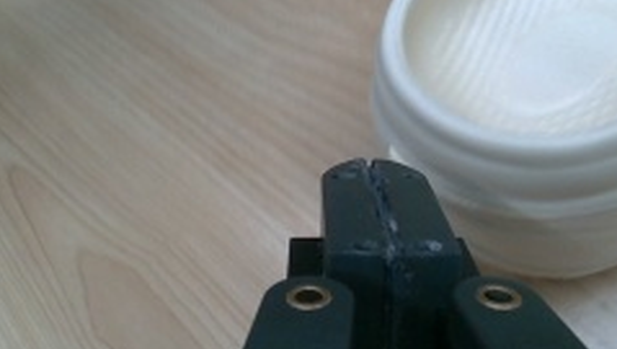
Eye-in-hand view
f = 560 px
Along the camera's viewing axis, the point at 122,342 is 17.9 centimeters out.
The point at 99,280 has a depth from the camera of 19.3 centimeters.
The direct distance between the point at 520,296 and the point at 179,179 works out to 15.4 centimeters.
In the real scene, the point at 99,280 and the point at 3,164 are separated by 7.8 centimeters, point to point.
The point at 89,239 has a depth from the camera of 20.3 centimeters.
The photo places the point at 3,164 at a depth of 23.3 centimeters.
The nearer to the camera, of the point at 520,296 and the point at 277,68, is the point at 520,296.
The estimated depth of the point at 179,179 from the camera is 20.7 centimeters.
